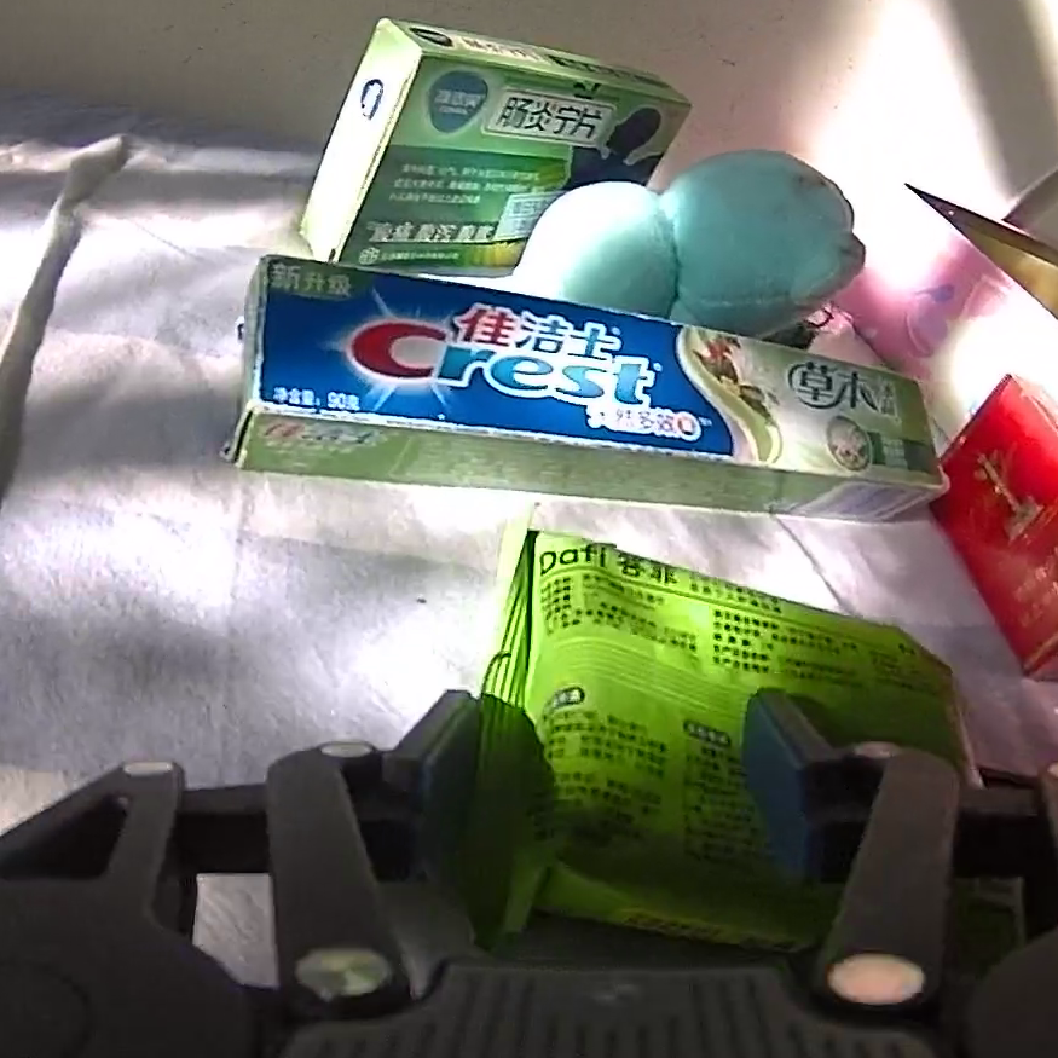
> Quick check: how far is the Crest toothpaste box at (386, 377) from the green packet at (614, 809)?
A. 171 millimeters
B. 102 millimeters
B
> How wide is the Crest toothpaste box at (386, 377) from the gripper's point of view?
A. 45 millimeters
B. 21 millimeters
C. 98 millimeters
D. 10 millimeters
A
